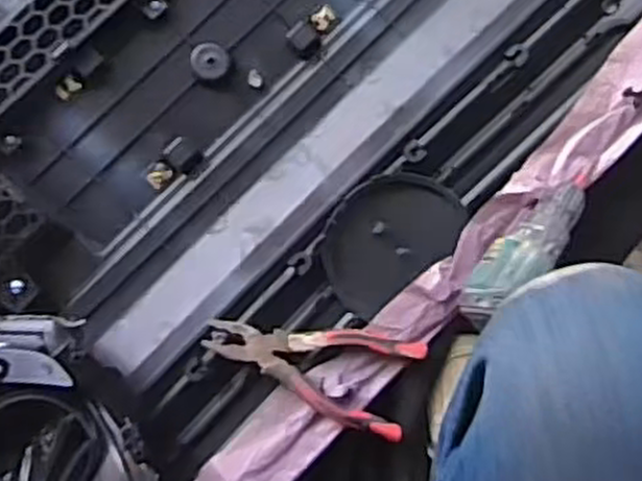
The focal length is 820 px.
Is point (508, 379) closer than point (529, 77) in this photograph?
Yes

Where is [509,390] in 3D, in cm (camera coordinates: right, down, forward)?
(8.5, 6.7, 35.7)

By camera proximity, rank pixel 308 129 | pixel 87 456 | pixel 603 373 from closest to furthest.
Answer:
pixel 603 373, pixel 87 456, pixel 308 129

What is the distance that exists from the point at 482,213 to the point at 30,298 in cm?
42.4

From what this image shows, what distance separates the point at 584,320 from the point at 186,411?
1.561 feet

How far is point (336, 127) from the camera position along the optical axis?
2.612ft

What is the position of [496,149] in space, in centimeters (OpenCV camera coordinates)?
(16.6, -8.6, 76.2)

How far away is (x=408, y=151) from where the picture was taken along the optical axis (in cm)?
75.4

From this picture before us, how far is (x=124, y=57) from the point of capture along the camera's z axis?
2.642ft

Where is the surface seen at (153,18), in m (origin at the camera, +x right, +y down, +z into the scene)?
(-0.153, -0.207, 0.801)

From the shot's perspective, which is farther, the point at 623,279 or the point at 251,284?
the point at 251,284

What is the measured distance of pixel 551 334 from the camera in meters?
0.350

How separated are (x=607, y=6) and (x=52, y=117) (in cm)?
53.0

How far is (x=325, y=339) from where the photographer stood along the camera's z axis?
2.431ft

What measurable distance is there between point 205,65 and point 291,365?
0.295 meters

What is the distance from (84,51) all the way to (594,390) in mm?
614

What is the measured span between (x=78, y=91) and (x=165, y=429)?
0.323m

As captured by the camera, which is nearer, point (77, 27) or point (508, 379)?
point (508, 379)

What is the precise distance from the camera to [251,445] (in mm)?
747

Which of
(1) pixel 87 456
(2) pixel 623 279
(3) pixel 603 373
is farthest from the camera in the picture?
(1) pixel 87 456

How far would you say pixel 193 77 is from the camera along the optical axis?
0.812m

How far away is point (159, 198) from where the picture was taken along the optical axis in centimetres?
81.4

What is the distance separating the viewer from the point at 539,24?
752 mm
